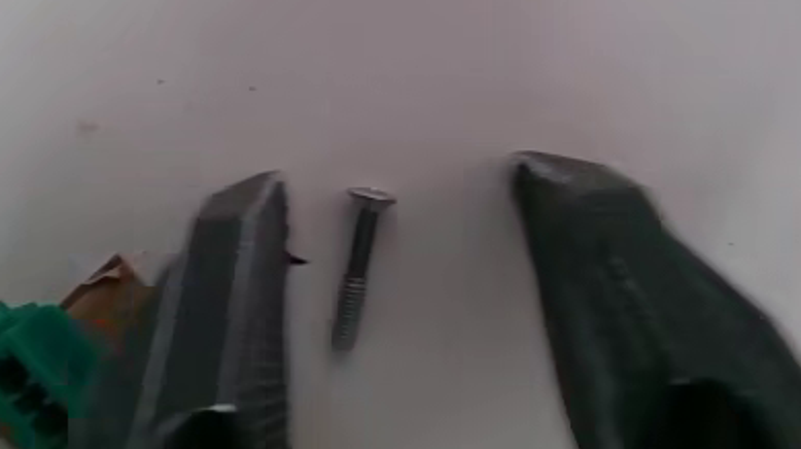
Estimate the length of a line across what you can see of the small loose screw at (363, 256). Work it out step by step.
Real size ≈ 1.9 cm
Edges: (352, 349), (372, 189)
Size in pixels = √((372 − 352)² + (349 − 189)²) = 161 px
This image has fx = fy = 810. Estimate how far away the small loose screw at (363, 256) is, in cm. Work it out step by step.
Distance from the camera = focal length × real size / size in pixels = 810 × 1.9 / 161 = 9.6 cm
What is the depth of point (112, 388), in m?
0.07
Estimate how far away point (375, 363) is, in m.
0.10
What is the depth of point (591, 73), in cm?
9.9
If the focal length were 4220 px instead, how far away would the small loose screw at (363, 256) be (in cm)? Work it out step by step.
Distance from the camera = focal length × real size / size in pixels = 4220 × 1.9 / 161 = 49.8 cm
